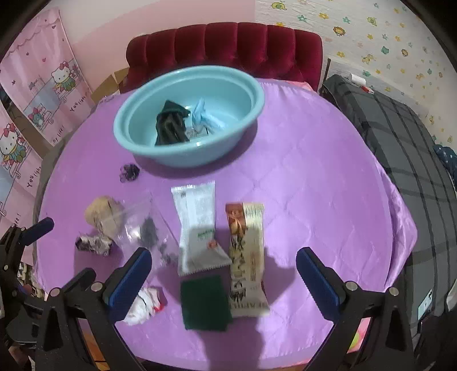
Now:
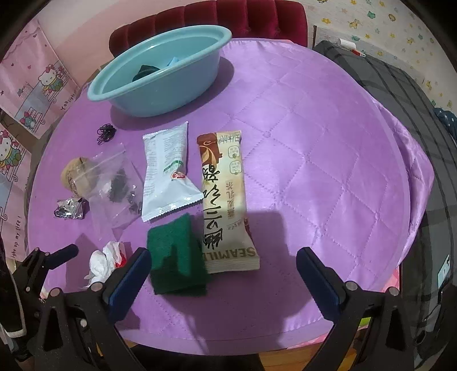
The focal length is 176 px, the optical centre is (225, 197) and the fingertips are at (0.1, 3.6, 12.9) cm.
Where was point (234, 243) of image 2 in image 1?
[253, 299]
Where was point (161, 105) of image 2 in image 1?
[190, 162]
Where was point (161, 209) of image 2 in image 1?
[195, 268]
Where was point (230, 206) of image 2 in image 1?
[252, 272]
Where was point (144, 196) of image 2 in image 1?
[180, 255]
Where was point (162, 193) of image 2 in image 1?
[198, 256]
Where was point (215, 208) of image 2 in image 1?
[240, 272]
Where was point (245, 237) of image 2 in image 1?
[261, 294]
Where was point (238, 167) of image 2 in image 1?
[260, 240]
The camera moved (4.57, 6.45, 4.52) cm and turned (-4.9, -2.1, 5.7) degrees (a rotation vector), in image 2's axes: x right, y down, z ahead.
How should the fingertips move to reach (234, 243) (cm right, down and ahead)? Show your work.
Match in image 1: (253, 299)
Lens distortion: too large to triangulate
Depth ~ 15.3 cm
Right of the camera = (x - centre x) * depth / focal length = (234 - 225) * 15.3 / 176 = 0.8 cm
Down from the camera = (y - centre y) * depth / focal length = (243 - 197) * 15.3 / 176 = 4.0 cm
Offset = (right, down, depth) - fingertips = (0.8, 4.0, 15.3) - (0.1, 3.6, 12.9) = (0.7, 0.4, 2.4) cm
Between the fingers? no
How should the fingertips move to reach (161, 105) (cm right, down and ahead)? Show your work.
Match in image 1: (190, 162)
Lens distortion: too large to triangulate
Depth ~ 22.5 cm
Right of the camera ~ -9.7 cm
Down from the camera ~ -13.9 cm
Offset = (right, down, depth) - fingertips = (-9.7, -13.9, 22.5) - (0.1, 3.6, 12.9) = (-9.8, -17.5, 9.6) cm
Between the fingers? no
